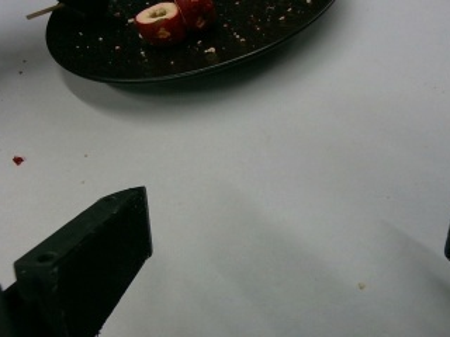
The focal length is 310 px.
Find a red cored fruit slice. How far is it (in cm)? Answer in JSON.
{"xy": [159, 20], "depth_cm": 18.0}
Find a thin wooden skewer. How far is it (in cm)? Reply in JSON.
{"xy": [34, 16], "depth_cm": 25.8}
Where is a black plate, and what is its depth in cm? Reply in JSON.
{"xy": [97, 47], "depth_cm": 19.7}
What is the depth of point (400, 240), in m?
0.115
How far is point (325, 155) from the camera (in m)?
0.143
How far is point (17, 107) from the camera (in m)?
0.199
